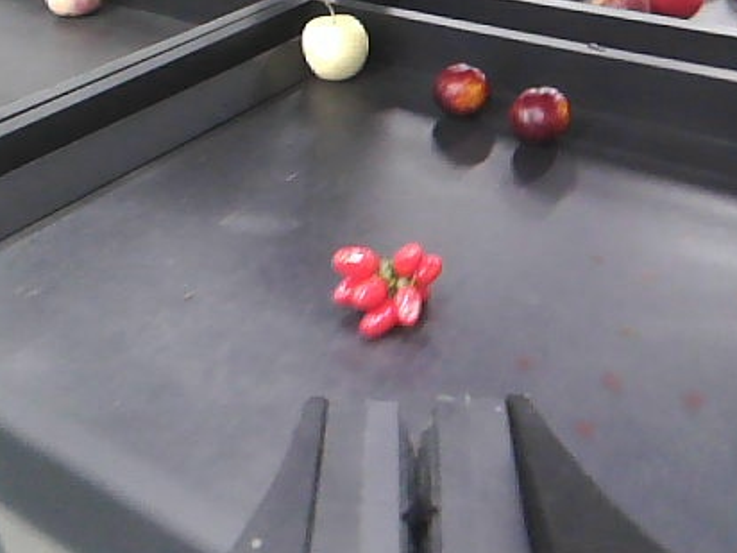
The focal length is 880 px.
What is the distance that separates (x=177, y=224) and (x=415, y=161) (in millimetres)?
245

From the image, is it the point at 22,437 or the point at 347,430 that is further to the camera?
the point at 22,437

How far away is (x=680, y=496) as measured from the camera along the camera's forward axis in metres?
0.531

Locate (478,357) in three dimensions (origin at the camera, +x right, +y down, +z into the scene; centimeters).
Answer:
(8.0, 5.8, 64.1)

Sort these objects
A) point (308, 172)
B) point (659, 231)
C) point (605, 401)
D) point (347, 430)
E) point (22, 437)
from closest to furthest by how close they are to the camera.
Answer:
point (347, 430) → point (22, 437) → point (605, 401) → point (659, 231) → point (308, 172)

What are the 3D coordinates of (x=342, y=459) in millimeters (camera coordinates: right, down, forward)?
(-3, 22, 109)

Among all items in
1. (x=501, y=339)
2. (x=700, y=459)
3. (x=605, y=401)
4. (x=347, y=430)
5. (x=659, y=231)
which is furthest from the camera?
(x=659, y=231)

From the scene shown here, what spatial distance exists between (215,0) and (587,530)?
1.212 m

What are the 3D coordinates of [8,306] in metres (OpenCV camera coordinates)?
(-0.283, 0.023, 0.718)

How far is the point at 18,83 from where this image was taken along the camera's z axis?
3.587 ft

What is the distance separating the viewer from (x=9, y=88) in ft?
3.558

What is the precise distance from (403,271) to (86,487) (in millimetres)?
270

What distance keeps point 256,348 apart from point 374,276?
102mm

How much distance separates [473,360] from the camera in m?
0.638

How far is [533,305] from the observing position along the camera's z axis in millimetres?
689

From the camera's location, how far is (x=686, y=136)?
2.988 feet

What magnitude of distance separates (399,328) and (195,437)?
170 millimetres

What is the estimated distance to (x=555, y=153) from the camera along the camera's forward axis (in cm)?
89.3

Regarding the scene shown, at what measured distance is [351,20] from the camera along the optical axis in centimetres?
104.3

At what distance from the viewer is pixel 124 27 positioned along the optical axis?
124.7 centimetres

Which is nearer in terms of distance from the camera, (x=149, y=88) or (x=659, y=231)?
(x=659, y=231)

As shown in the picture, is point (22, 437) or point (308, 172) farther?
point (308, 172)

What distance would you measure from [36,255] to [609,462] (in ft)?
1.661
